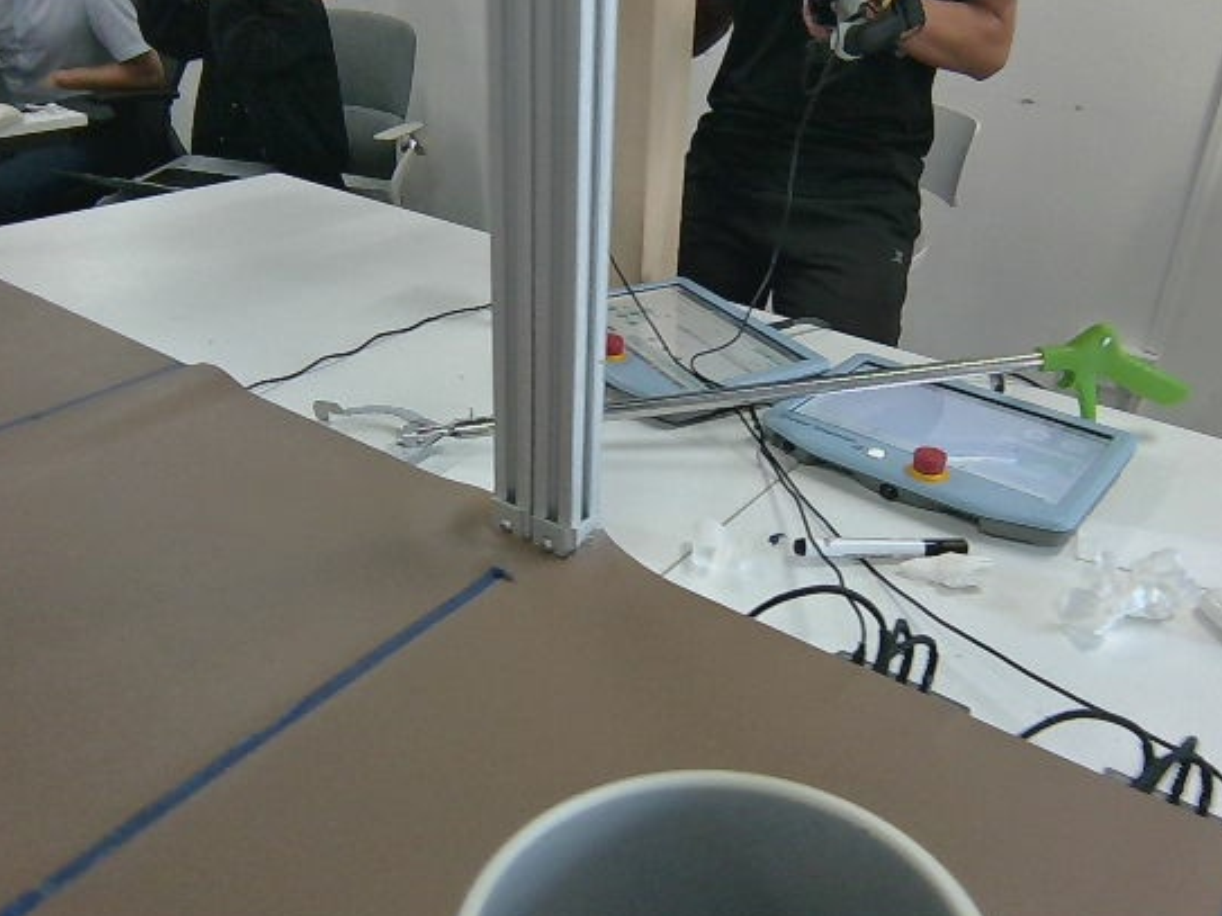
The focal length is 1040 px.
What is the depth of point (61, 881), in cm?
42.7
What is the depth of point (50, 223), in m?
1.503
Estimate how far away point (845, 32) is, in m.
1.240
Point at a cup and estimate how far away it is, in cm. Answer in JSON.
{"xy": [703, 876], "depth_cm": 16.9}
